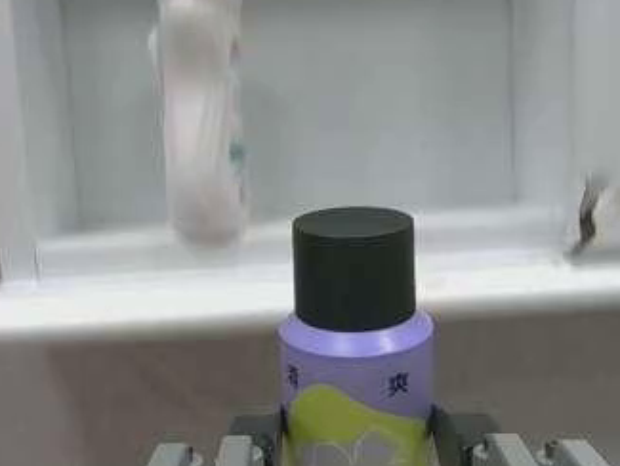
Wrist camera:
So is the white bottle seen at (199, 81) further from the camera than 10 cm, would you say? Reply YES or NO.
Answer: YES.
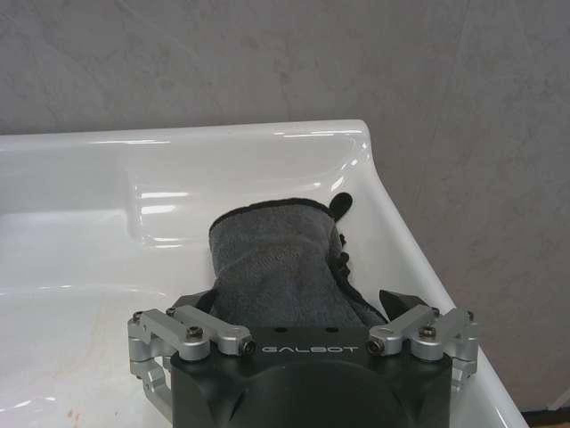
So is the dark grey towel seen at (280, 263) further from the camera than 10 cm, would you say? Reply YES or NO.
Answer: YES.
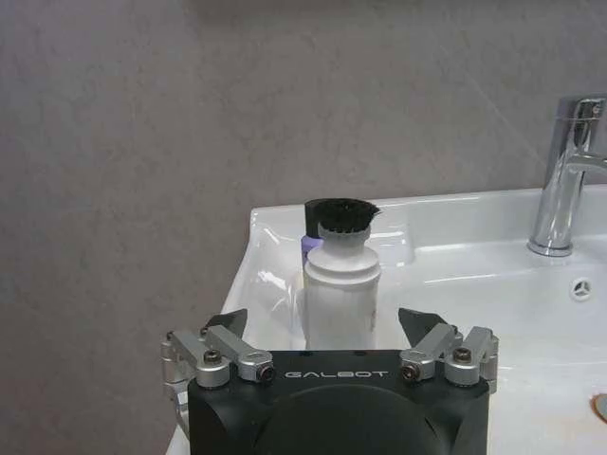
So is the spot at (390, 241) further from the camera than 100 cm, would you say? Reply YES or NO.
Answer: NO.
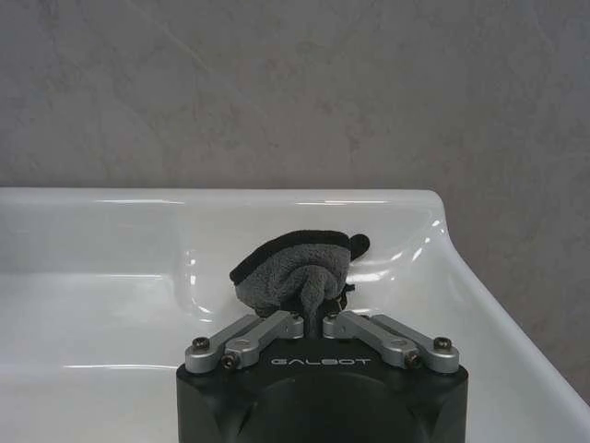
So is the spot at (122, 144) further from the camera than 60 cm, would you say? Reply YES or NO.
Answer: NO.
